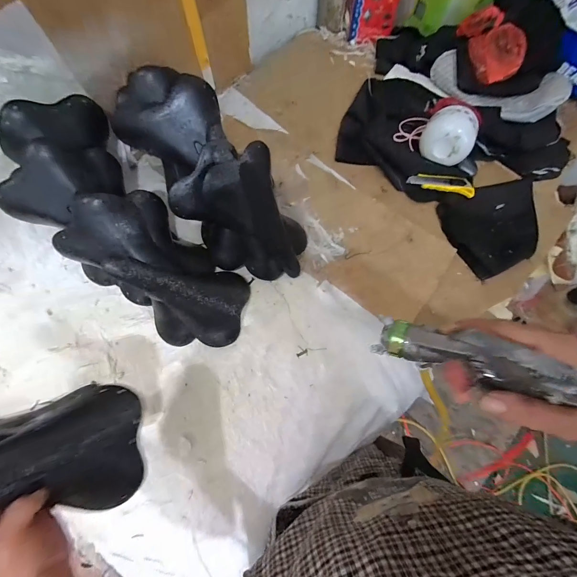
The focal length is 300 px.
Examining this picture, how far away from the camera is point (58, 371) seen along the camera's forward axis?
1.880 feet

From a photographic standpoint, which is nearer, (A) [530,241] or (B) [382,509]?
(B) [382,509]

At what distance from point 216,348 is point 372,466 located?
34.4 cm

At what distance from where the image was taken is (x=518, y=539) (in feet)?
0.660

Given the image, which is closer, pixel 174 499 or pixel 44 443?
pixel 44 443

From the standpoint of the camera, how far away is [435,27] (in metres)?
0.803

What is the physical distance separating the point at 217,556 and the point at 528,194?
0.961 m

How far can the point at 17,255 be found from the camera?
0.606 meters

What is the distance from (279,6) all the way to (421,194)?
0.618m

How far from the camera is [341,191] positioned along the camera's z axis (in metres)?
0.695

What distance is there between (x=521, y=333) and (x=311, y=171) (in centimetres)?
60.7

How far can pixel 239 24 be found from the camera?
2.358 feet

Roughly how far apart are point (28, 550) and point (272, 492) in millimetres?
333

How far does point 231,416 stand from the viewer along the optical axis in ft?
1.794

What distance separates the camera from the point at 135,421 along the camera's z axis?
403mm

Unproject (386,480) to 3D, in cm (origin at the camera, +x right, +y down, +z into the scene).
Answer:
(11.6, 22.8, 33.7)

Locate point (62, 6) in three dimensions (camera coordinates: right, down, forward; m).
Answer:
(-0.362, -0.450, 0.501)

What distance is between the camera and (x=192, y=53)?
2.151 ft

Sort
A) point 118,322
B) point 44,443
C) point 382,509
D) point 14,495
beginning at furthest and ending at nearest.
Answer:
point 118,322 → point 44,443 → point 14,495 → point 382,509

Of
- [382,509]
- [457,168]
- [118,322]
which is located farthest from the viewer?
[457,168]

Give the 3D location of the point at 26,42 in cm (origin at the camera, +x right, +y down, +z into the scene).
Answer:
(-39.7, -37.2, 47.3)

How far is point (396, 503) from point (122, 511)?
1.572ft

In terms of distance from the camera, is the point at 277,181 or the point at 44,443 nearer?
the point at 44,443
